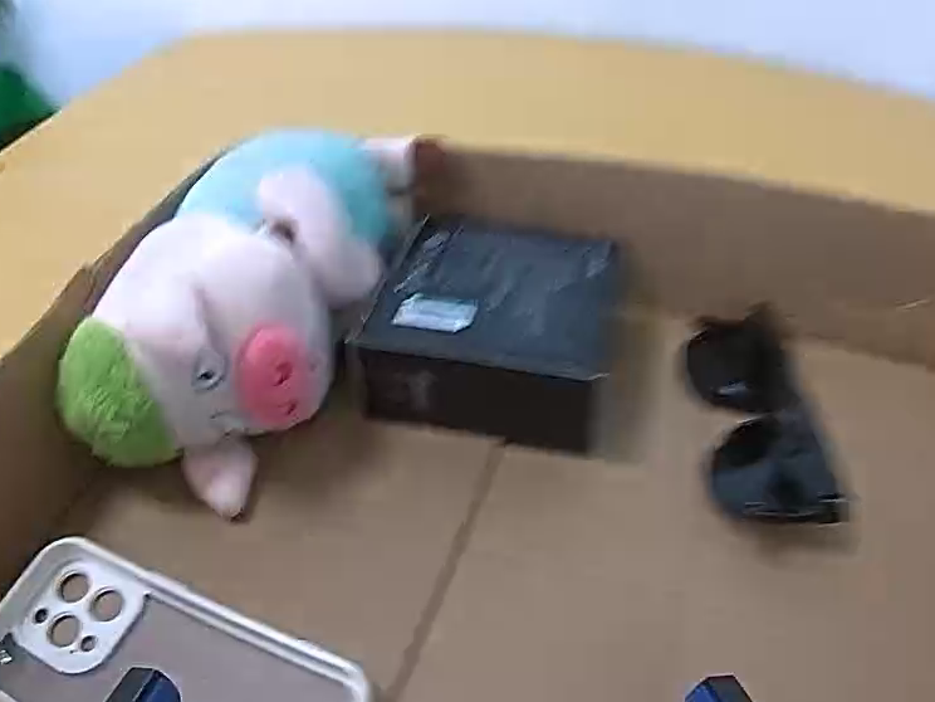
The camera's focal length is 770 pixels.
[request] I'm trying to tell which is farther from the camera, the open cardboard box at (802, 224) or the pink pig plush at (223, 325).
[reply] the open cardboard box
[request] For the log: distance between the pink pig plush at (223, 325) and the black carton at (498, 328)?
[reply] 10.9 cm
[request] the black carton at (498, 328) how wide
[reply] 10.5 cm
